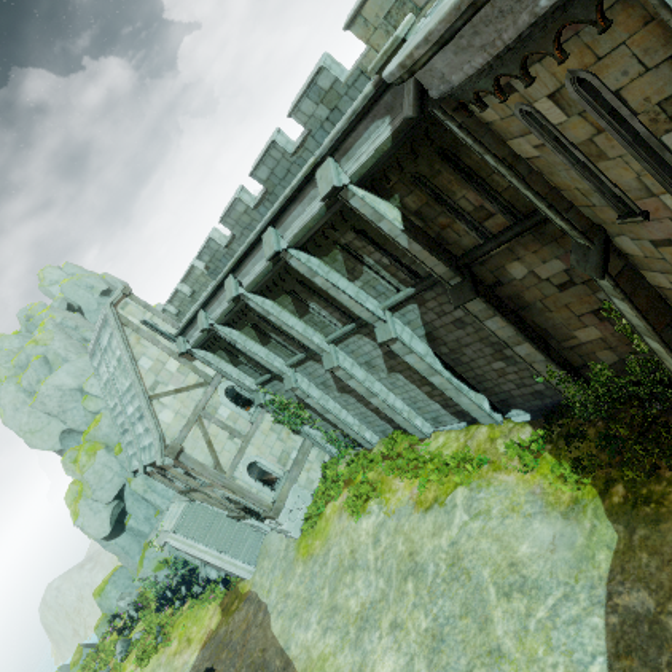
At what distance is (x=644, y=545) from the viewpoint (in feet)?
37.0

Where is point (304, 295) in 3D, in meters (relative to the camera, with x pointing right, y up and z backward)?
(-1.07, 1.44, -17.48)

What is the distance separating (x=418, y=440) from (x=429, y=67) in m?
15.6

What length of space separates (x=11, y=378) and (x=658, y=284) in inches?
1613

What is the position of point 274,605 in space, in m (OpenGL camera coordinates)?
(-2.70, -11.83, -23.22)

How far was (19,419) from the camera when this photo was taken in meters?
37.6

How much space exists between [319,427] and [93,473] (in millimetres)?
18713

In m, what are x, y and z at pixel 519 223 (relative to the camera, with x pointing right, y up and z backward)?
(4.15, 2.56, -11.36)

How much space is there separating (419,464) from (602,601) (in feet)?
27.2

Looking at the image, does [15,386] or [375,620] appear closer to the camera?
[375,620]

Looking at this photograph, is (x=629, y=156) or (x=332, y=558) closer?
(x=629, y=156)

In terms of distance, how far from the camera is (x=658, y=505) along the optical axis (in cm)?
1148

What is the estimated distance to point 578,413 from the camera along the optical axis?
14.3 meters

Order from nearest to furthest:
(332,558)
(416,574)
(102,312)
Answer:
(416,574), (332,558), (102,312)

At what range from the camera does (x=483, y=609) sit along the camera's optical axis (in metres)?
13.3

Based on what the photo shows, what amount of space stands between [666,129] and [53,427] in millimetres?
40700

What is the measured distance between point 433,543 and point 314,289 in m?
8.88

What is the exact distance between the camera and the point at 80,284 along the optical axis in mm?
53586

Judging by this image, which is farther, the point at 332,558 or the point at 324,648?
the point at 332,558

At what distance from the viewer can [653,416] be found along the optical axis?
12769mm

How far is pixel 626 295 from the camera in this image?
9.27 meters

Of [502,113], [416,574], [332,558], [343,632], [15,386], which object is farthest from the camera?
[15,386]

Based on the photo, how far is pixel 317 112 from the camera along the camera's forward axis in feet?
50.8
